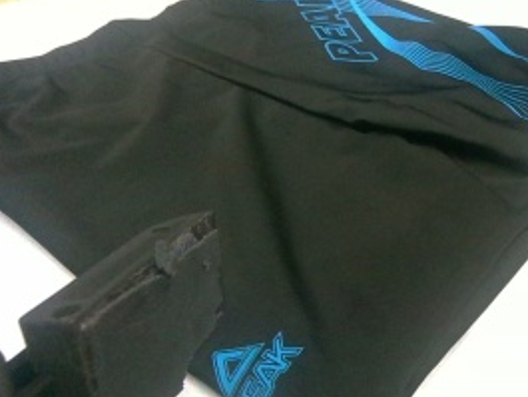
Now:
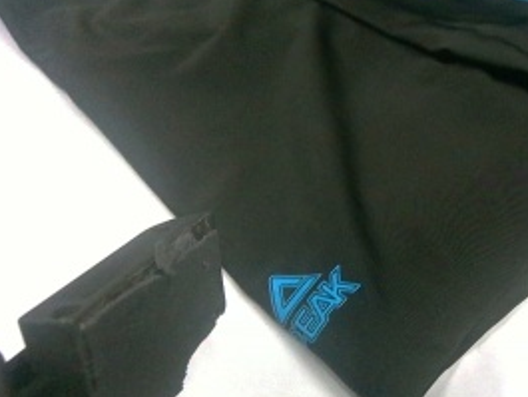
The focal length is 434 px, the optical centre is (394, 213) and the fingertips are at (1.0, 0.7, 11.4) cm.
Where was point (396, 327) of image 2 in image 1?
[341, 383]
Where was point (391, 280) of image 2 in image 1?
[332, 338]
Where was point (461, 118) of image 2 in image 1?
[383, 180]
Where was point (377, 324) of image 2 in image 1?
[322, 382]
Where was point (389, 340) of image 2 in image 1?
[336, 396]
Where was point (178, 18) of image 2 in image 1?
[101, 112]
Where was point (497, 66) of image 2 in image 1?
[410, 131]
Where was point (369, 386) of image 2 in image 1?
out of view
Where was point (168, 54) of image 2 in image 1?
[91, 147]
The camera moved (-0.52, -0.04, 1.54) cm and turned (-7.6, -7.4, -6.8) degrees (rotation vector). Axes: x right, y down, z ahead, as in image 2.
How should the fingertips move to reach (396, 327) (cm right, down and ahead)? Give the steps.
Same point in image 1: (341, 383)
Lens distortion: small
Corrected for the turn = (341, 383) rotated by (7.6, 7.4, 6.8) degrees = (383, 315)
Shift in x = 383 − 396 = -13 px
Pixels from centre = 383 − 394 = -11 px
Depth = (focal length × move right − pixels from centre × move ahead) ÷ shift = (434 × (-0.52) − (-11) × 1.54) ÷ (-13) = (-225.68 − (-16.94)) ÷ (-13) = -208.74 ÷ (-13) = 16.1 cm
Right of the camera = (x − centre x) × depth ÷ focal length = (396 − 394) × 16.1 ÷ 434 = 0.1 cm
Down from the camera = (y − centre y) × depth ÷ focal length = (327 − 213) × 16.1 ÷ 434 = 4.2 cm
Offset = (right, down, depth) − fingertips = (0.1, 4.2, 16.1) − (1.0, 0.7, 11.4) = (-0.9, 3.5, 4.7) cm
Is that point where the fingertips would close? no
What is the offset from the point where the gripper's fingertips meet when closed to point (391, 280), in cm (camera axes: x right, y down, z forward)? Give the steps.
Same point in image 1: (332, 338)
Lens distortion: small
Corrected for the turn = (332, 338) rotated by (7.6, 7.4, 6.8) degrees = (379, 272)
Shift in x = 379 − 391 = -12 px
Pixels from centre = 379 − 394 = -15 px
Depth = (focal length × move right − pixels from centre × move ahead) ÷ shift = (434 × (-0.52) − (-15) × 1.54) ÷ (-12) = (-225.68 − (-23.1)) ÷ (-12) = -202.58 ÷ (-12) = 16.9 cm
Right of the camera = (x − centre x) × depth ÷ focal length = (391 − 394) × 16.9 ÷ 434 = -0.1 cm
Down from the camera = (y − centre y) × depth ÷ focal length = (280 − 213) × 16.9 ÷ 434 = 2.6 cm
Offset = (right, down, depth) − fingertips = (-0.1, 2.6, 16.9) − (1.0, 0.7, 11.4) = (-1.1, 1.9, 5.5) cm
Is that point where the fingertips would close? no
